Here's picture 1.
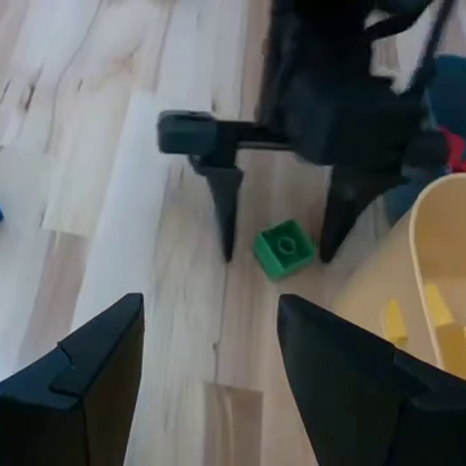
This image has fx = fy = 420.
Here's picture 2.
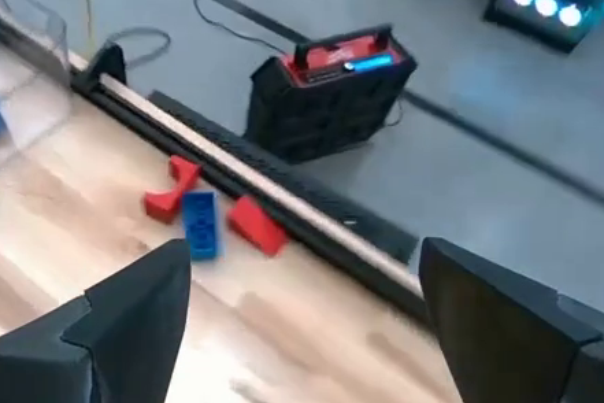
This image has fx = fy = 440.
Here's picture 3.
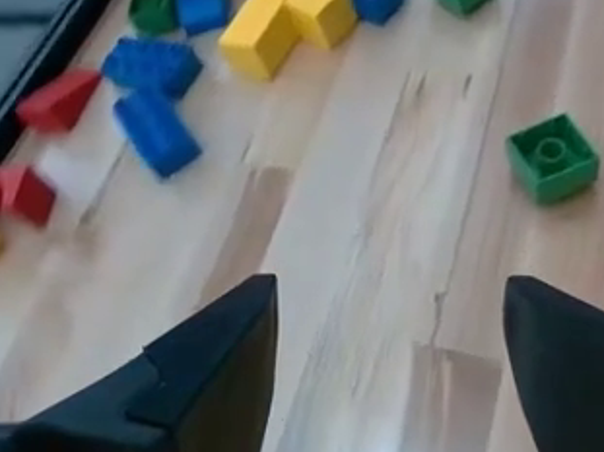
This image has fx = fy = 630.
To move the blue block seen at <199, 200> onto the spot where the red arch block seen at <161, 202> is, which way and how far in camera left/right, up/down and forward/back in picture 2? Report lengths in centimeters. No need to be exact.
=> left 3, down 0, back 2
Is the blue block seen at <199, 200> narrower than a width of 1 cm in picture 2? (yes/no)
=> no
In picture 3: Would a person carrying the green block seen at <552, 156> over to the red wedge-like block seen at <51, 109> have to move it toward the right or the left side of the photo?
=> left
